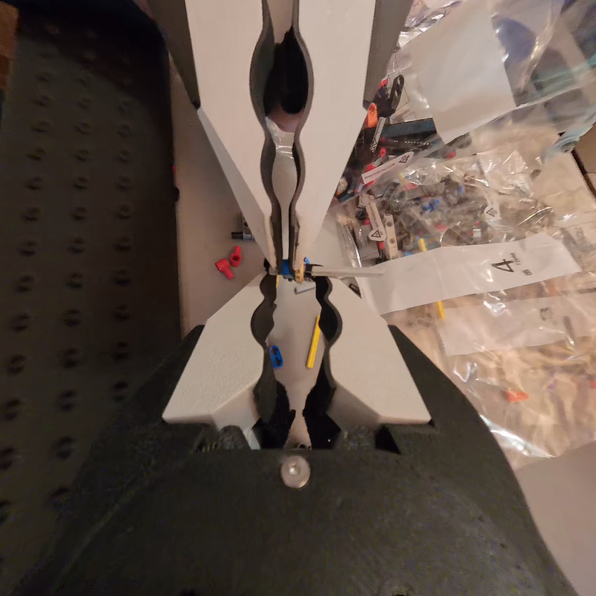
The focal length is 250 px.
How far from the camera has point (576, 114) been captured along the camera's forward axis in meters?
0.358

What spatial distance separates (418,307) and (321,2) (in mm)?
190

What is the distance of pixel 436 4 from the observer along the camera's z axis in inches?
12.11

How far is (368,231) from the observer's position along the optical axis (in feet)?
0.707

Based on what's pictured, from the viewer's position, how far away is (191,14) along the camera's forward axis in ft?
0.259

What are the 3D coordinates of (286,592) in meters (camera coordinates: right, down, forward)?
(-0.002, 0.043, 0.036)

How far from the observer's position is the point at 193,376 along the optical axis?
73mm

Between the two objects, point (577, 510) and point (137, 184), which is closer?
point (137, 184)

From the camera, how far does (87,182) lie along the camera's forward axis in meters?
0.157

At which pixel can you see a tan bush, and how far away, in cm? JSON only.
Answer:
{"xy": [301, 269], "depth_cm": 11.5}

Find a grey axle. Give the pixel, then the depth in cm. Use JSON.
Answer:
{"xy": [348, 271], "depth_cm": 13.5}

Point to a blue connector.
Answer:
(275,356)

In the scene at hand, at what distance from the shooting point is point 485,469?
0.176 feet

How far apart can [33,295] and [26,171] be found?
0.261 feet

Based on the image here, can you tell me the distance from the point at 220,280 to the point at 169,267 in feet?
0.112

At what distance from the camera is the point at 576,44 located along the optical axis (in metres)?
0.255

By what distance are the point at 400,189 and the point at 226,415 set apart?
23.7 centimetres

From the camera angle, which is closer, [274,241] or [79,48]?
[274,241]

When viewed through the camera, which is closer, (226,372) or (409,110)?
(226,372)

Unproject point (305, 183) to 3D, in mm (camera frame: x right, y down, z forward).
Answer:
(3, -43, 93)

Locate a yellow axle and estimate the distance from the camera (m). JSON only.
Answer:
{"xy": [313, 341], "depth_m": 0.182}
